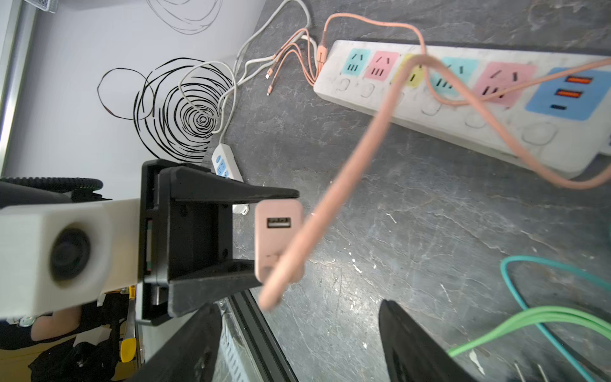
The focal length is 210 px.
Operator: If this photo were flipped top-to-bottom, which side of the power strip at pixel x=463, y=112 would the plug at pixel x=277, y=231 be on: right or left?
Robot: left
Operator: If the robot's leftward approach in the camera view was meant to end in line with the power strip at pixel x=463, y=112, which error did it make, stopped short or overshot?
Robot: overshot
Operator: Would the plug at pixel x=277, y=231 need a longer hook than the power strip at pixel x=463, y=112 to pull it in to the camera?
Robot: no
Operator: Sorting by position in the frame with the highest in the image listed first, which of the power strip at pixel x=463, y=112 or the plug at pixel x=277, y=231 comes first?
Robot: the power strip
